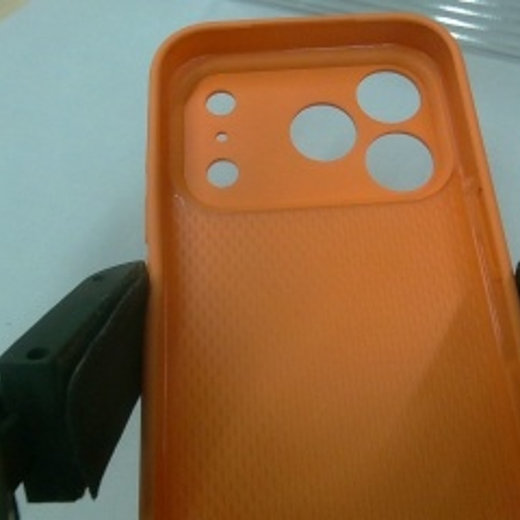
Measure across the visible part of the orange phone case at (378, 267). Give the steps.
Physical span ≈ 6.7 cm
Edge pixels: (150, 267), (510, 267)
Span in pixels = 510 - 150 = 360 px
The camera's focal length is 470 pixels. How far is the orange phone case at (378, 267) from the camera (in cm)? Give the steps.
Depth = focal length × physical span / span in pixels = 470 × 6.7 / 360 = 8.7 cm
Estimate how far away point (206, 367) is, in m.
0.086
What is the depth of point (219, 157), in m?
0.101
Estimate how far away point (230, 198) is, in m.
0.097
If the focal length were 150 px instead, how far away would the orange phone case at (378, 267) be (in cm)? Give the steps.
Depth = focal length × physical span / span in pixels = 150 × 6.7 / 360 = 2.8 cm
